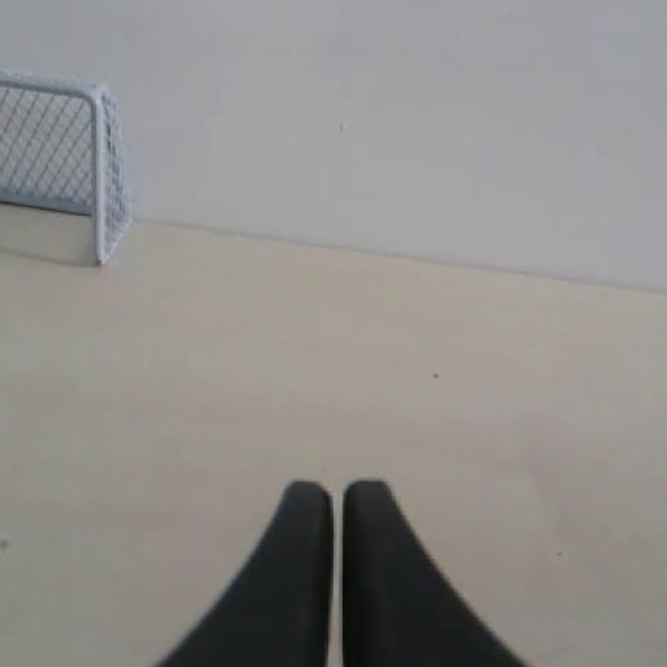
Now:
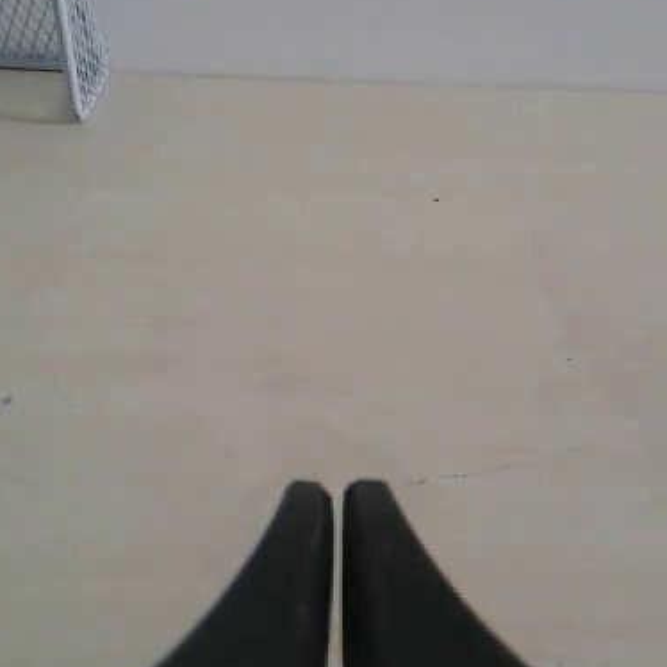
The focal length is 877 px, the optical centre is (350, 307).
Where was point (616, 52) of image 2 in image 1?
[609, 250]
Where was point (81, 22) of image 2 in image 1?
[114, 175]
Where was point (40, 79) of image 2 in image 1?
[67, 222]
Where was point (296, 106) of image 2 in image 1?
[307, 270]
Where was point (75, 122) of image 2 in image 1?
[96, 266]
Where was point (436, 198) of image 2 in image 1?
[435, 374]
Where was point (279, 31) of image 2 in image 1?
[297, 199]
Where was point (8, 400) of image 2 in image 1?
[4, 546]
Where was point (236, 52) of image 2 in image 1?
[254, 214]
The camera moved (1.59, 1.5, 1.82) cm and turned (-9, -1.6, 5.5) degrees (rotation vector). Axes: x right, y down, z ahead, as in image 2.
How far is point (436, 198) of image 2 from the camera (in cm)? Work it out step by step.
Match in image 1: (435, 374)
Lens distortion: small
Without the rotation = (435, 374) rotated by (9, 1.6, -5.5) degrees = (459, 226)
Shift in y = 226 - 198 = 28 px
Pixels from centre = 226 - 307 = -81 px
Depth = (focal length * move down - pixels from centre * move ahead) / shift = (877 * 1.5 - (-81) * 1.82) / 28 = (1315.5 - (-147.42)) / 28 = 1462.92 / 28 = 52.2 cm
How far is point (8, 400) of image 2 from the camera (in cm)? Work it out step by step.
Match in image 1: (4, 546)
Lens distortion: small
Without the rotation = (4, 546) rotated by (9, 1.6, -5.5) degrees = (59, 431)
Shift in x = 59 - 8 = 51 px
Pixels from centre = 59 - 350 = -291 px
Depth = (focal length * move right - pixels from centre * move ahead) / shift = (877 * 1.59 - (-291) * 1.82) / 51 = (1394.43 - (-529.62)) / 51 = 1924.05 / 51 = 37.7 cm
